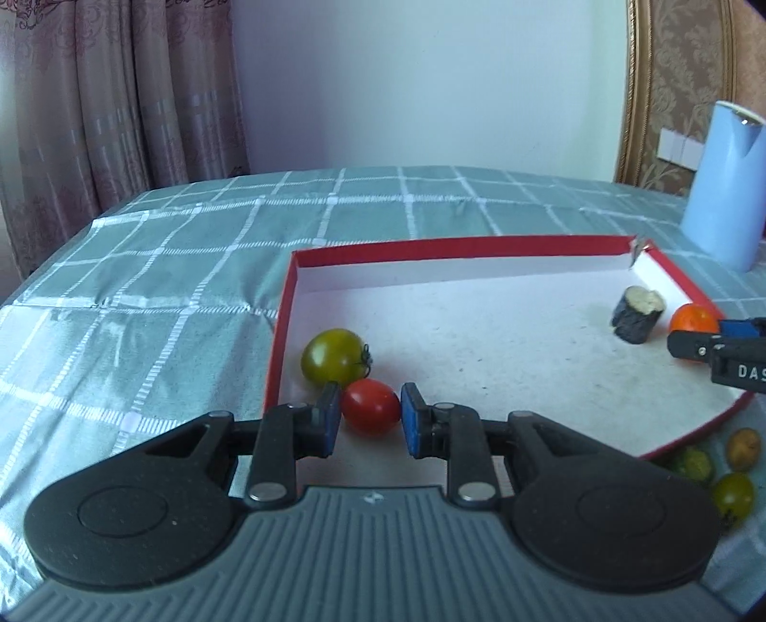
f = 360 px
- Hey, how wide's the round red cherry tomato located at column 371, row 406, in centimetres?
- The real width of the round red cherry tomato located at column 371, row 406 is roughly 2.3 cm.
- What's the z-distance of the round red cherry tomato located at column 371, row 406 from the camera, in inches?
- In camera coordinates, the round red cherry tomato located at column 371, row 406 has a depth of 5.5 in.
